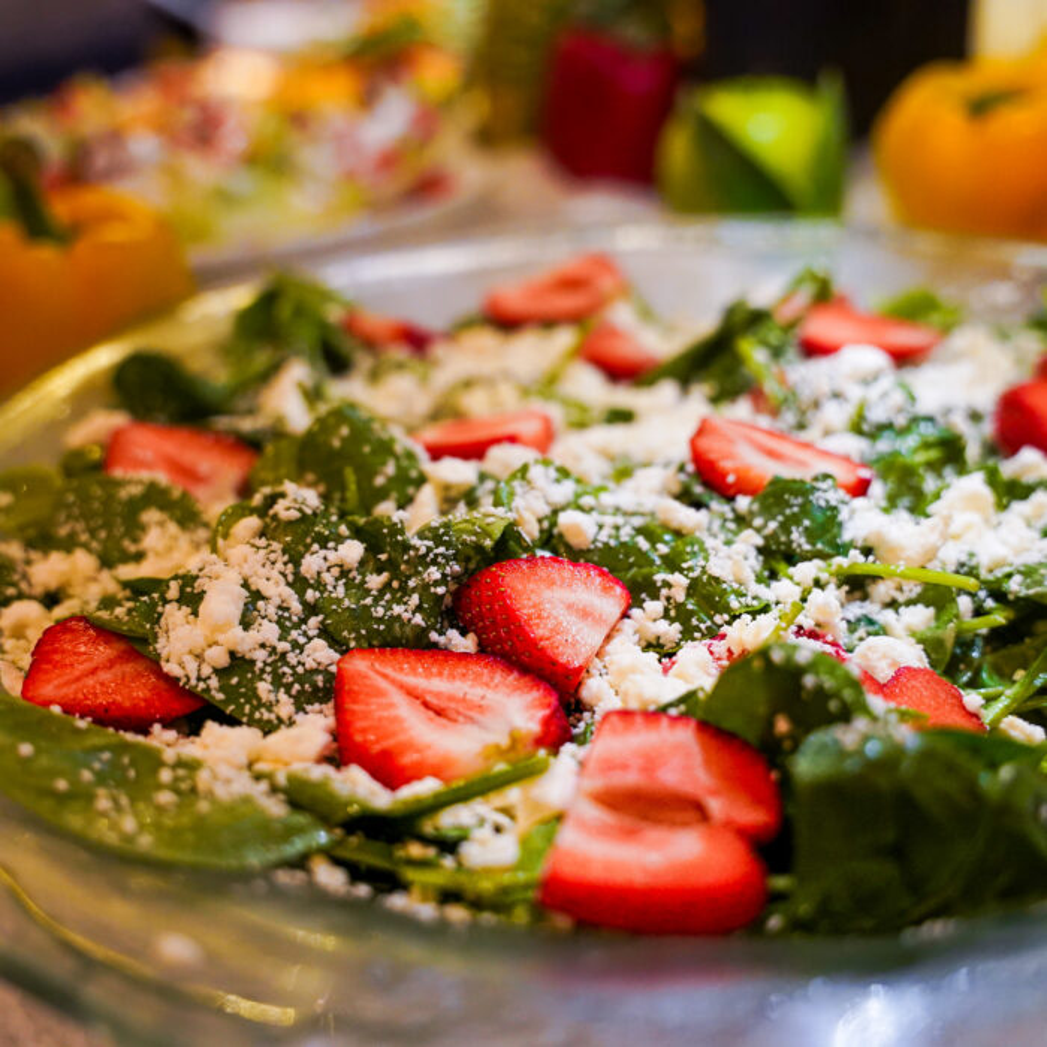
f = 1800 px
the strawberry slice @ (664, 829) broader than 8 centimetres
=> no
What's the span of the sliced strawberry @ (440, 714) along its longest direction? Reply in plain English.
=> Best guess, 3.5 centimetres.
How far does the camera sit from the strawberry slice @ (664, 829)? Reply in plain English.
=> Somewhere near 24.9 centimetres.
